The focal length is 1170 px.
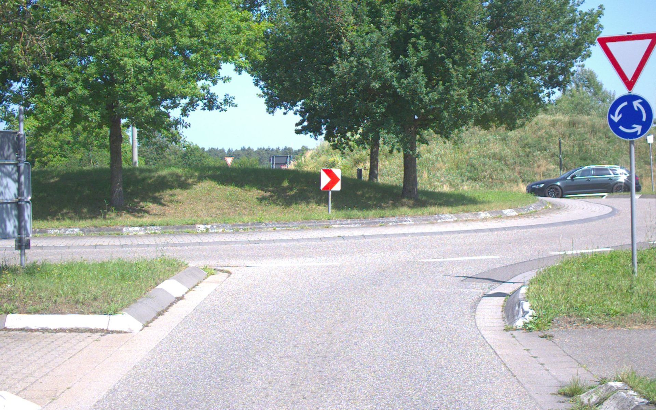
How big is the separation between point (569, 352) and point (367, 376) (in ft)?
7.17

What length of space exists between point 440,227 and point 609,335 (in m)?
14.9

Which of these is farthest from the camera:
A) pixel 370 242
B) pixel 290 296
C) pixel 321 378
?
pixel 370 242

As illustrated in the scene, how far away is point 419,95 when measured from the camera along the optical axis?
29.3 metres

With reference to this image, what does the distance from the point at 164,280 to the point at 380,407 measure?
7194 mm

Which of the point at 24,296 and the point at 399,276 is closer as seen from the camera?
the point at 24,296

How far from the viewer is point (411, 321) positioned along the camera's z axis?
1238cm

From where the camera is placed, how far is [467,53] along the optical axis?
28.1m

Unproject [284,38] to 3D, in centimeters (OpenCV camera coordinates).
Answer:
(-105, -409, 2959)

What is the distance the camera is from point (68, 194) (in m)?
29.1

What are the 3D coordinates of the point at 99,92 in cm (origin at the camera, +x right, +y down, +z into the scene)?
(-473, -225, 2441)

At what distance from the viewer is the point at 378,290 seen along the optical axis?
15.2 m

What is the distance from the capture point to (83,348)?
1035 centimetres

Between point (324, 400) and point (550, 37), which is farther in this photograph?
point (550, 37)

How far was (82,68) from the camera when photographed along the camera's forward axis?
25049 mm

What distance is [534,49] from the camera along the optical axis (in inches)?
1159

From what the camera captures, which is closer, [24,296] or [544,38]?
[24,296]

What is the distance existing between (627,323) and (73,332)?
5477 mm

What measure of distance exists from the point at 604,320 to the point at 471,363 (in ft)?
8.60

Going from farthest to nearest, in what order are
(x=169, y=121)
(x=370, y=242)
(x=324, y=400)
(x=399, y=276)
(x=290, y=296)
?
(x=169, y=121)
(x=370, y=242)
(x=399, y=276)
(x=290, y=296)
(x=324, y=400)

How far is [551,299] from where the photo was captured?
12.6m

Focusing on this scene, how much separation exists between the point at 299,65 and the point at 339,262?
1286 centimetres

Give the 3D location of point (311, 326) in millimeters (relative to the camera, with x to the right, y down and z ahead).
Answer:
(-148, 1271, 11935)
